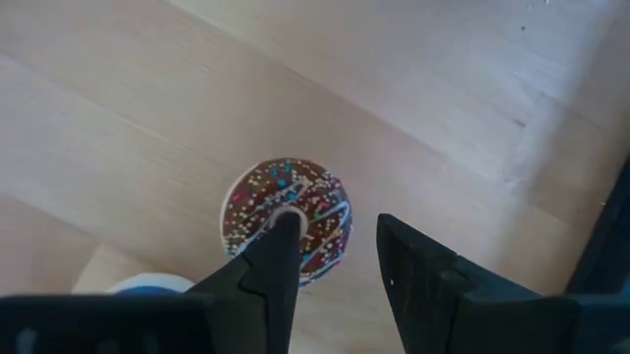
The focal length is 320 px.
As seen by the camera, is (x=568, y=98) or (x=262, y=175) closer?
(x=262, y=175)

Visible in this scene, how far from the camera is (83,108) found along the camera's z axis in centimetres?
12.1

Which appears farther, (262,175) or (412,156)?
(412,156)

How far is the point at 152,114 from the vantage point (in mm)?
123

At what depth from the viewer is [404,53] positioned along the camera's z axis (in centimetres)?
13.1

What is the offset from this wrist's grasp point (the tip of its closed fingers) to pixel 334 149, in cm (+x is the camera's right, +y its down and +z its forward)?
(-0.3, -2.9, 2.0)

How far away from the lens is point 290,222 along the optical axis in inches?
3.68

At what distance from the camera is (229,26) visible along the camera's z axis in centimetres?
12.5

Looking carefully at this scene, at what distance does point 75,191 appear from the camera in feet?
0.40

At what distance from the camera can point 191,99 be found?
0.407ft

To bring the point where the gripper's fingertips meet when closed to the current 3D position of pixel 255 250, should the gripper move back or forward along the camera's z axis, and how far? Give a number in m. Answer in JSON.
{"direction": "back", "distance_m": 0.035}

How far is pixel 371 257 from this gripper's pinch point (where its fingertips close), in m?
0.03

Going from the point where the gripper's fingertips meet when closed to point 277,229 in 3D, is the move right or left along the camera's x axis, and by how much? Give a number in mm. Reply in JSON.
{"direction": "left", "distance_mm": 21}

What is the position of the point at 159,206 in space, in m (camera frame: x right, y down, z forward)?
(-0.060, 0.012, 0.124)

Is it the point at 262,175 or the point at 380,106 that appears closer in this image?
the point at 262,175

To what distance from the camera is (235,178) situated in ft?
0.41

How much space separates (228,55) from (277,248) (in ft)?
0.28

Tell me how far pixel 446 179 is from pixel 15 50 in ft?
0.57

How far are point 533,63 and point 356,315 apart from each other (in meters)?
0.13

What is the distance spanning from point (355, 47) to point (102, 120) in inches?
4.05

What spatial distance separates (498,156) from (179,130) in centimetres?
13.2

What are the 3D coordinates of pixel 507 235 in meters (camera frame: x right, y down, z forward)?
(0.083, 0.025, 0.136)

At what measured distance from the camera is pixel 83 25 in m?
0.12

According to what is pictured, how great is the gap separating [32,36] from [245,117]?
0.08 m

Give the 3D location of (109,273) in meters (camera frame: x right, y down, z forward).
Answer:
(-0.079, 0.038, 0.123)
